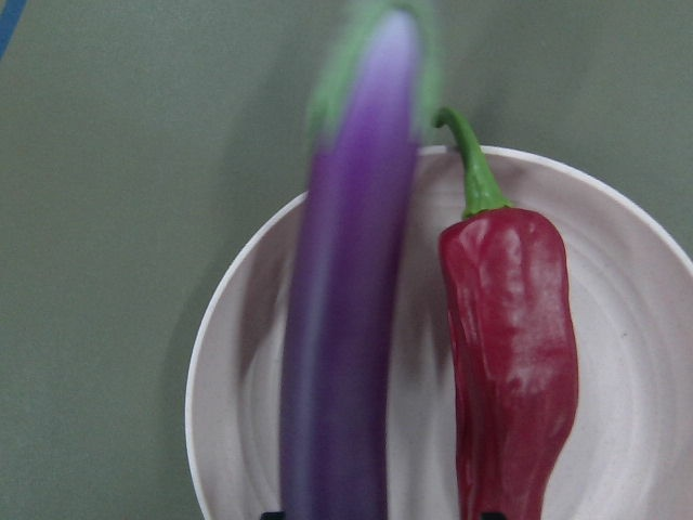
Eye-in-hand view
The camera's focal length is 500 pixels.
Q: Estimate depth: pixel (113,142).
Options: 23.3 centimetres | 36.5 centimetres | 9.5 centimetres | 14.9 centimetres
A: 23.3 centimetres
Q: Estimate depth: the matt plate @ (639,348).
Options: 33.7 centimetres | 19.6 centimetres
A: 19.6 centimetres
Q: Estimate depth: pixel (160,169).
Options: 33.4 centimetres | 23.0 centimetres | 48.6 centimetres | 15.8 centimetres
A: 23.0 centimetres
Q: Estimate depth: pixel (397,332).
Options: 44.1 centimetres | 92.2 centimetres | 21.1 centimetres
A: 21.1 centimetres
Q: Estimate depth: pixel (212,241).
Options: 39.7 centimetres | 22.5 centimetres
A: 22.5 centimetres
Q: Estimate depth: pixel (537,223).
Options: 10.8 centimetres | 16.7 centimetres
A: 16.7 centimetres
